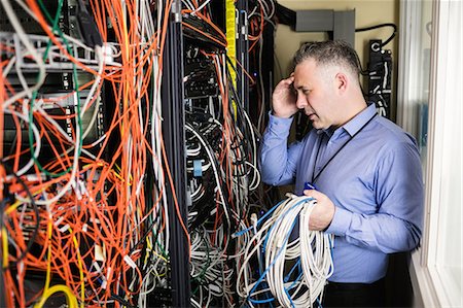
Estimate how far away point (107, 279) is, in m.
1.154
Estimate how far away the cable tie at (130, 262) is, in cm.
120.8
